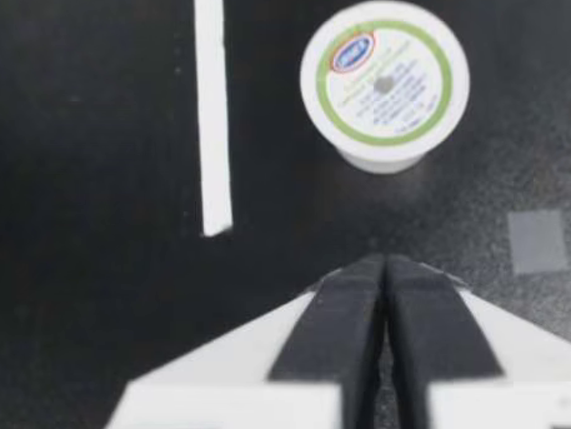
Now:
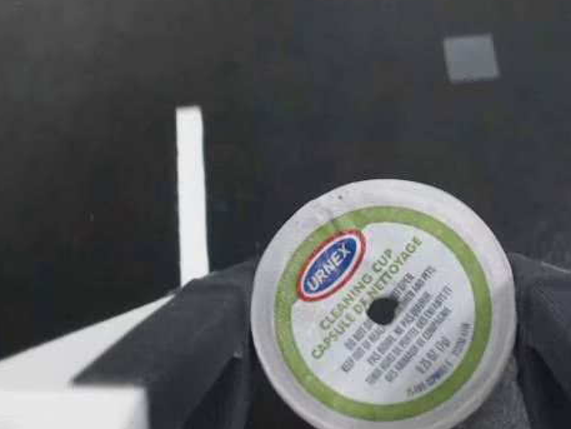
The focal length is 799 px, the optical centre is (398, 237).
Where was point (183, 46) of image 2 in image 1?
out of view
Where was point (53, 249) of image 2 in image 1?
out of view
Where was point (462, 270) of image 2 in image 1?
moved
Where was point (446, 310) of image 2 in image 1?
moved
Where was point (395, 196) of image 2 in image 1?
moved
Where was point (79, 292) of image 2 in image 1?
[104, 10]
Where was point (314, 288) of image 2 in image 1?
moved
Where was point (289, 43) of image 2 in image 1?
out of view
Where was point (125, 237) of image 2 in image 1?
out of view
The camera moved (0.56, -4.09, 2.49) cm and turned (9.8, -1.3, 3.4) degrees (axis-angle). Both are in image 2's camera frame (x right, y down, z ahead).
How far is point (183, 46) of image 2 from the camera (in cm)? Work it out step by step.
In image 1: out of view, so can't triangulate
Depth by eye ≈ 27.9 cm
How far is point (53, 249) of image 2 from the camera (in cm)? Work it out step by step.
In image 1: out of view, so can't triangulate
Depth by eye ≈ 25.5 cm
